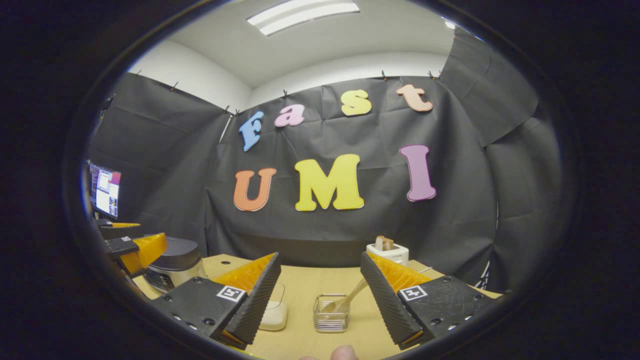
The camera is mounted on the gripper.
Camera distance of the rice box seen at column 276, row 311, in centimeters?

31.1 centimeters.

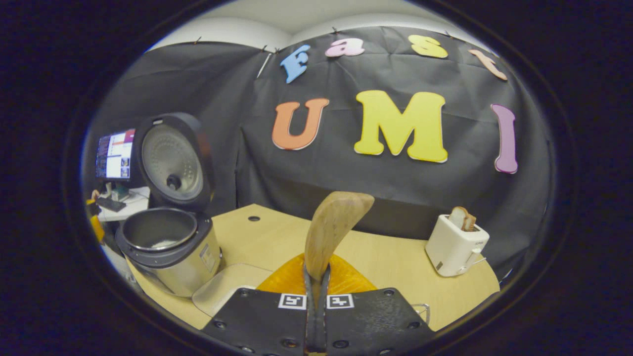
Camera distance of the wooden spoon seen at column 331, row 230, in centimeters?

9.5 centimeters.

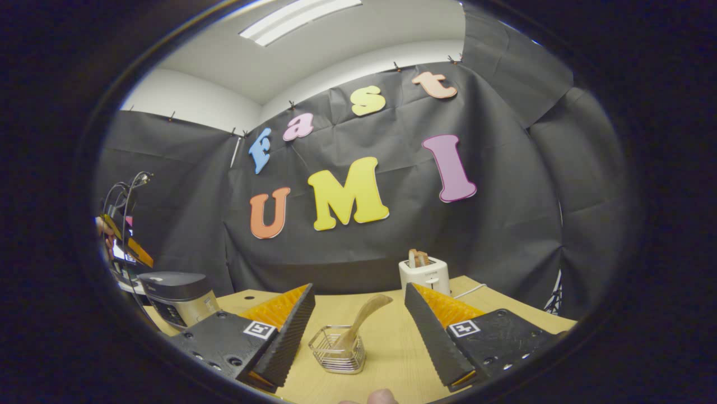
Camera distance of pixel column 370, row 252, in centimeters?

71.6 centimeters.

